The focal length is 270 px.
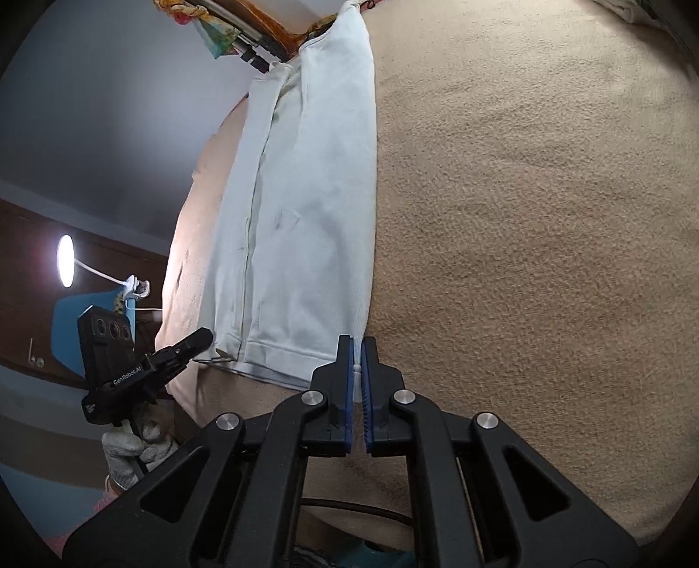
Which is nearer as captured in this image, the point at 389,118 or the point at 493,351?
the point at 493,351

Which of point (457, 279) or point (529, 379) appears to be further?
point (457, 279)

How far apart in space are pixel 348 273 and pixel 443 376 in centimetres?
6.8

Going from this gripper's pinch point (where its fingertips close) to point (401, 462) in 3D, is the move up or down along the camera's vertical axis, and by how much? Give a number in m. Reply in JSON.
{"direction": "down", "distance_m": 0.047}

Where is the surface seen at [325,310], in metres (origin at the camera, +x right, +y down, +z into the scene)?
(-0.013, 0.018, 0.140)

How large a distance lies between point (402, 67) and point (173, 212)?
1.370 m

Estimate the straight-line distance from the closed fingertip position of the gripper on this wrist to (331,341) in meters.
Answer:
0.011

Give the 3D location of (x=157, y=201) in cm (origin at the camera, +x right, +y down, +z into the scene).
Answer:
(-91.6, -35.6, 100.3)

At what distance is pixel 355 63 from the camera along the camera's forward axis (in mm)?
184

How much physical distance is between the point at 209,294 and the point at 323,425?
22.2 cm

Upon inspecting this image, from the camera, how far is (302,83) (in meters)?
0.230

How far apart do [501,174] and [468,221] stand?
0.026 m

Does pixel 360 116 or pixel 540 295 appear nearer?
pixel 540 295

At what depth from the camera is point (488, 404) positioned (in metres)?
0.077

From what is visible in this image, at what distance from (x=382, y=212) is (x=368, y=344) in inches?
2.51

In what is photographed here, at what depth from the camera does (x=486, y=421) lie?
62mm

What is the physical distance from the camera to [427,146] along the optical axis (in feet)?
0.395

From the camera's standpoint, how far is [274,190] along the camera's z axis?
0.206 metres

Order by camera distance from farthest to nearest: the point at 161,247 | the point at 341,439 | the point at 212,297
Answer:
the point at 161,247 → the point at 212,297 → the point at 341,439

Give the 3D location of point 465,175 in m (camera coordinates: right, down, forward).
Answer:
(0.051, -0.044, 0.104)

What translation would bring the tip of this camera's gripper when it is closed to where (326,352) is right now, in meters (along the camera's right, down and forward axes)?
(-0.013, 0.003, 0.003)

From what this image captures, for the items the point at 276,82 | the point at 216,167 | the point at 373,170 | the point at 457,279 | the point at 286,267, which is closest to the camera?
the point at 457,279

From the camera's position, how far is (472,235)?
0.317 feet

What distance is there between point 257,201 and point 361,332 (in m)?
0.163

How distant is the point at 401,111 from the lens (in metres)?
0.138

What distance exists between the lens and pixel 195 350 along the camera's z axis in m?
0.226

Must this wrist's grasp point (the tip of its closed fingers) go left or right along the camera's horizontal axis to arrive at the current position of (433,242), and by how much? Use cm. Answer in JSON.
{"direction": "right", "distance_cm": 3.4}
